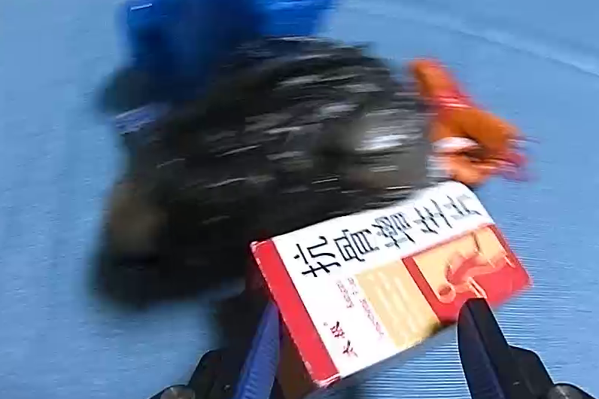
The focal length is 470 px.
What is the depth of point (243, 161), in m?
0.136
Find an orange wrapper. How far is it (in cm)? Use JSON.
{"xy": [467, 127], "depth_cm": 23.3}
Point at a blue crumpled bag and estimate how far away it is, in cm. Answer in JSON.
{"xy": [223, 7], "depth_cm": 17.8}
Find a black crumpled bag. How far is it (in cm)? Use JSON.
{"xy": [253, 157], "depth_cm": 13.7}
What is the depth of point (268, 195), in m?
0.136
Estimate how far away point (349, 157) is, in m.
0.141
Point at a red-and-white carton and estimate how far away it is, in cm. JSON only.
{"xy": [392, 278], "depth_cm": 13.0}
